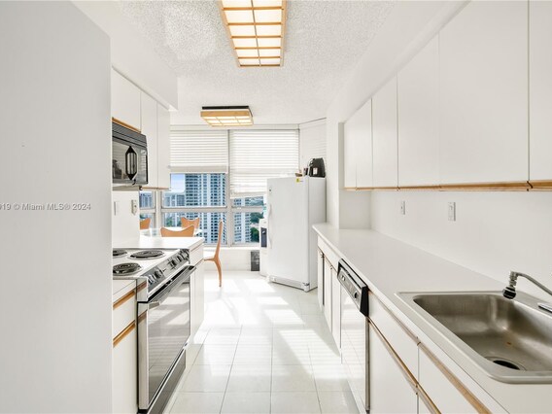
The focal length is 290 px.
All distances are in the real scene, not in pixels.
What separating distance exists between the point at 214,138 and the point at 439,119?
446 cm

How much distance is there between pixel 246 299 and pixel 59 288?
326 cm

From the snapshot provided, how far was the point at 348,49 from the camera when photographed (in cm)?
252

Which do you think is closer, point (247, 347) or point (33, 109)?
point (33, 109)

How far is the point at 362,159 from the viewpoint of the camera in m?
2.67

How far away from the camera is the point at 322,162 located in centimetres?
443

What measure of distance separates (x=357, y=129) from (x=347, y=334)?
1864 millimetres

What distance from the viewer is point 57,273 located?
75cm

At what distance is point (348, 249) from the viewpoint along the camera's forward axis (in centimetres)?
223

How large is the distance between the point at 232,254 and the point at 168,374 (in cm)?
337

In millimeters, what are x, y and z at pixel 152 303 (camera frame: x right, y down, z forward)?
(-699, 546, 1663)

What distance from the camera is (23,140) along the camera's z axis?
66 centimetres

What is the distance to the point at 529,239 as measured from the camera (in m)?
1.25

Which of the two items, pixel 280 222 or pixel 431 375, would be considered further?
pixel 280 222

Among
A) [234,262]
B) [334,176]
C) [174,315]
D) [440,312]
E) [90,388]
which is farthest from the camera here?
[234,262]

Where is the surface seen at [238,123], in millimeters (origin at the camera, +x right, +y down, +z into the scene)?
(-597, -1331, 4709)

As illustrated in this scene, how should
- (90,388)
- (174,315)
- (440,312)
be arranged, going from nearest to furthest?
(90,388), (440,312), (174,315)

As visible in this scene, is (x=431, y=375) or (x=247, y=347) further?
(x=247, y=347)

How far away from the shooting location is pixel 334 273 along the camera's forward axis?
2494 millimetres

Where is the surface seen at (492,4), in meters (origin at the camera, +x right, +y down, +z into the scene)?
(0.77, -0.73, 1.05)

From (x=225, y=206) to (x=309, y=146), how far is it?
187 cm

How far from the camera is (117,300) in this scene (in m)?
1.39

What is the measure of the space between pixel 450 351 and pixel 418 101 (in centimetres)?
132
